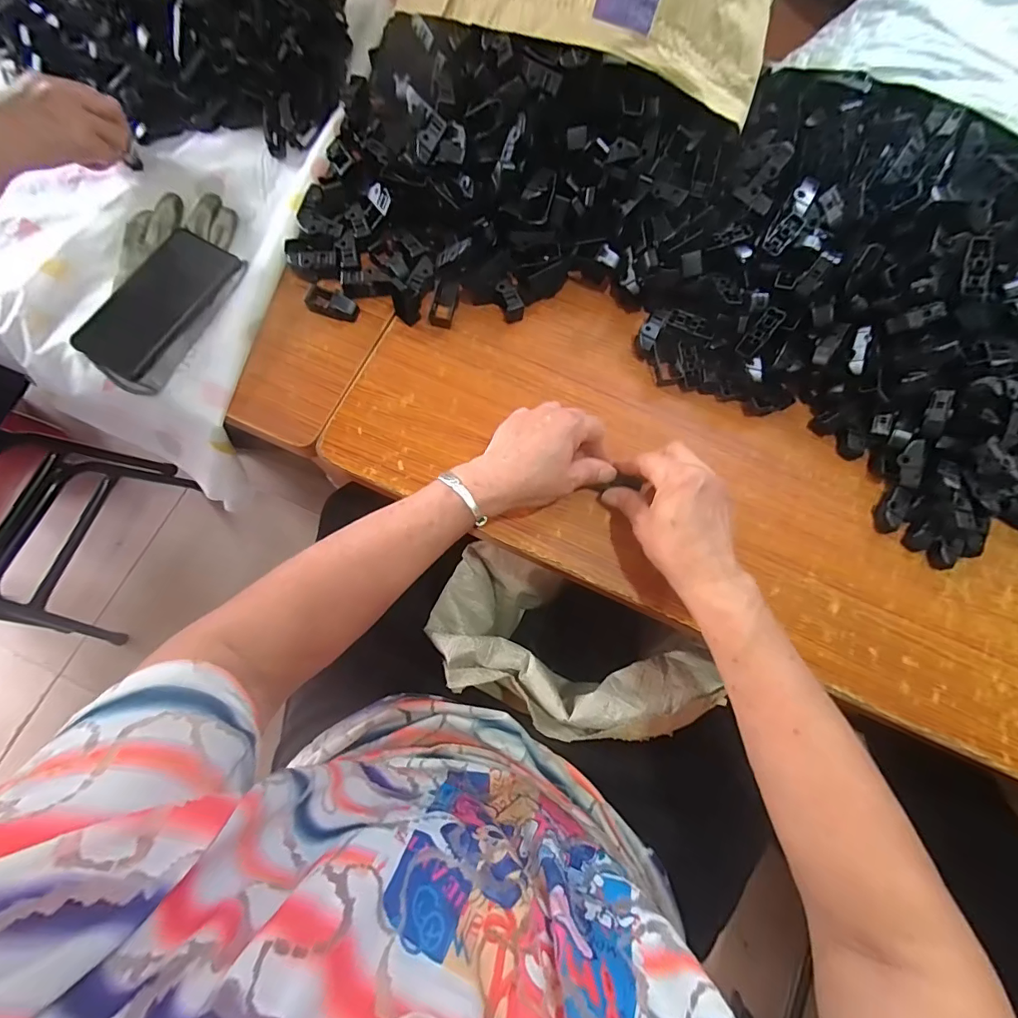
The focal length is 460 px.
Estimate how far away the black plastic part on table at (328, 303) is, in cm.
46.8
